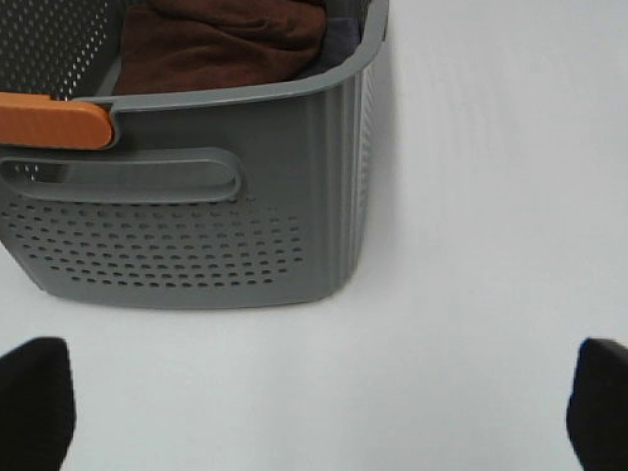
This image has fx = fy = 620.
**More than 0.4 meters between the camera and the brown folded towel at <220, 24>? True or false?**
true

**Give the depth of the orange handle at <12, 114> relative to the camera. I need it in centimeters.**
Looks like 27.4 centimeters.

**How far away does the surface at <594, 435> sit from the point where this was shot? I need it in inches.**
The surface at <594, 435> sits about 4.5 inches away.

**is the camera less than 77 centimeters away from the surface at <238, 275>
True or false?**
true

